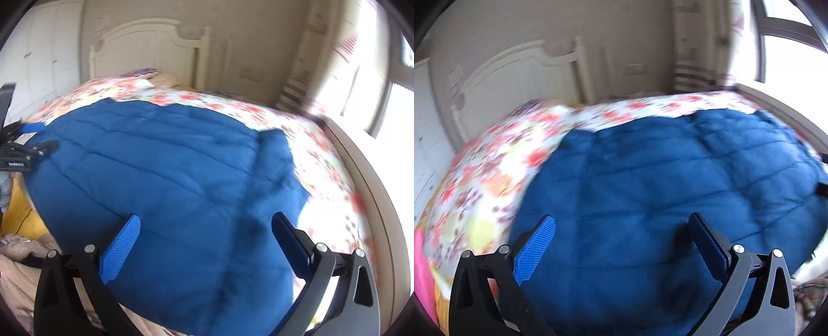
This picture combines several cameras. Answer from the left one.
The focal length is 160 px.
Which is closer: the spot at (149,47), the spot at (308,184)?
spot at (308,184)

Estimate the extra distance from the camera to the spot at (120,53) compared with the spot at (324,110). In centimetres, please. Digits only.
67.7

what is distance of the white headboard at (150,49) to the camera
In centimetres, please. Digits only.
105.5

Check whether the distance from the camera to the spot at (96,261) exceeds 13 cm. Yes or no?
No.

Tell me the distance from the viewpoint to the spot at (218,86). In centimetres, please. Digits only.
115.7

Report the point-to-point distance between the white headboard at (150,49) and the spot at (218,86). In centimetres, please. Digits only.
72.7

